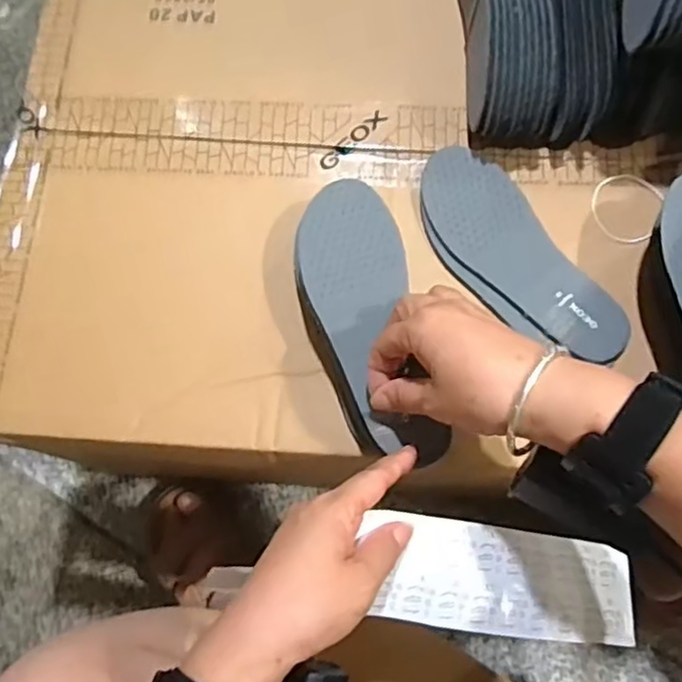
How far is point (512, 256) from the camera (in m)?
0.470
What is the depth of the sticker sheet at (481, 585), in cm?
40.1
